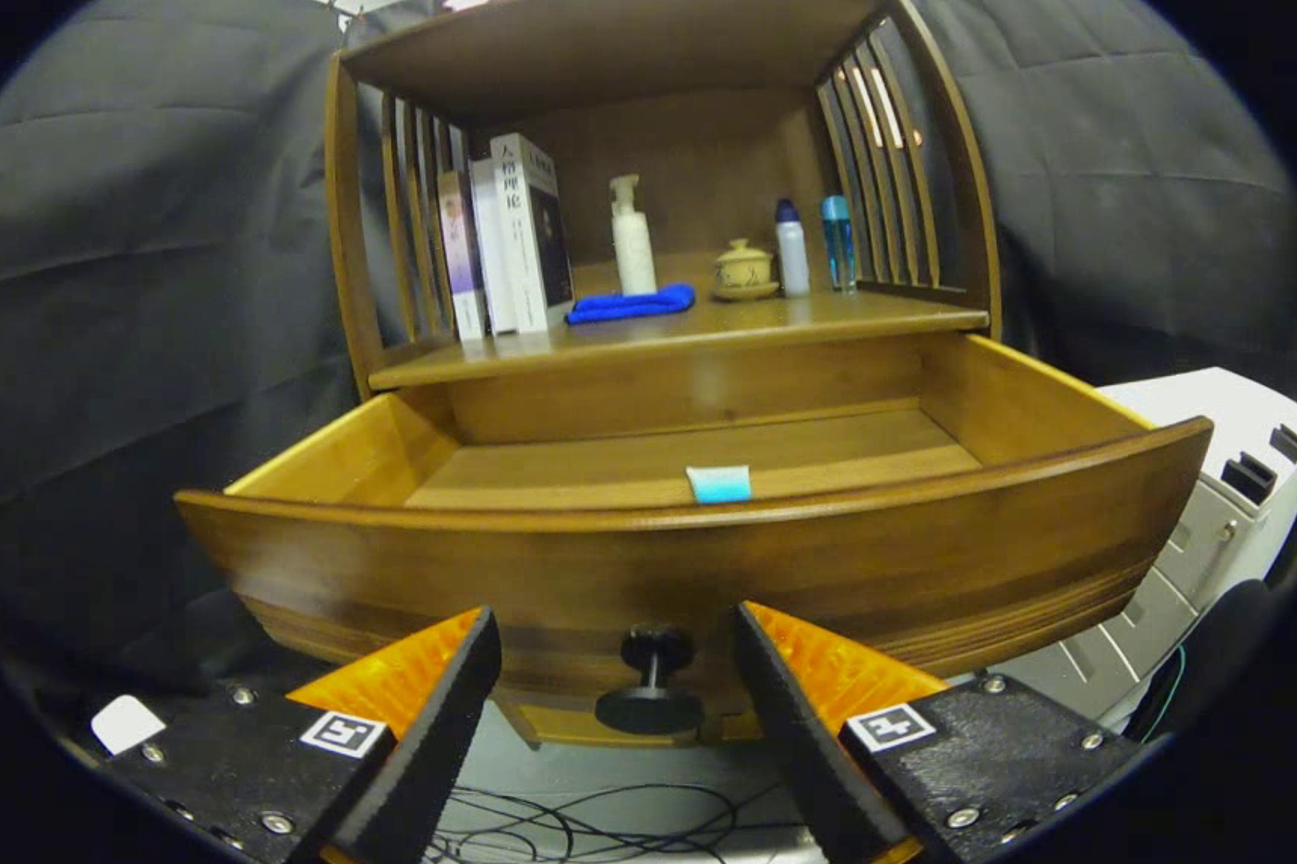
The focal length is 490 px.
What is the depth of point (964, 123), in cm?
24.8
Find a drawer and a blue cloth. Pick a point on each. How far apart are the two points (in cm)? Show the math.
Drawer: pixel (948, 527), depth ≈ 12.0 cm
Blue cloth: pixel (674, 298), depth ≈ 54.0 cm
Difference in the image plane ≈ 18.4 cm
Depth difference = 54.0 − 12.0 = 42.0 cm
Straight-line distance = √(difference in the image plane² + depth difference²) = √(18.4² + 42.0²) = 45.9 cm
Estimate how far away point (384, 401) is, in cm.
40.1
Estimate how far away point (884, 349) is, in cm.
42.5
